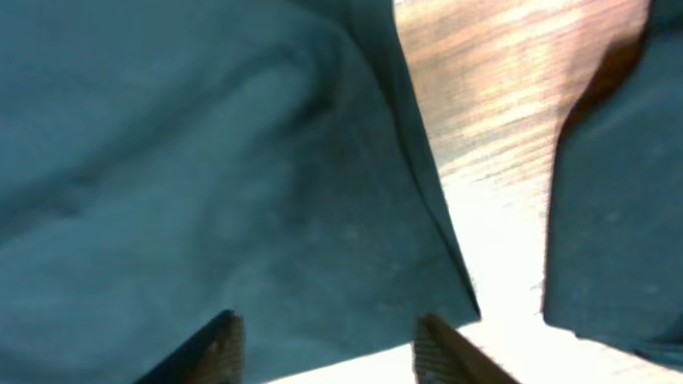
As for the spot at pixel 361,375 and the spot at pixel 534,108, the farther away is the spot at pixel 361,375.
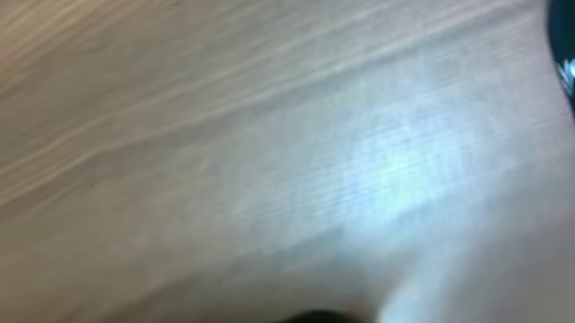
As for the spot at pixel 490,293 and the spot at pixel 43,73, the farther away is the spot at pixel 43,73.
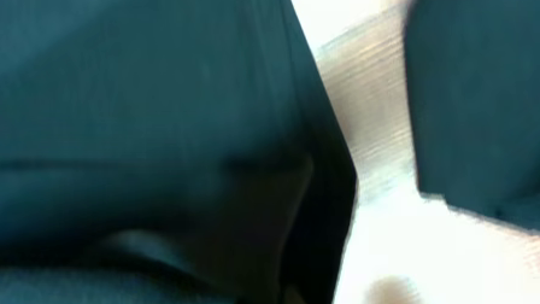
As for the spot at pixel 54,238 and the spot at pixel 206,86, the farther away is the spot at pixel 54,238.
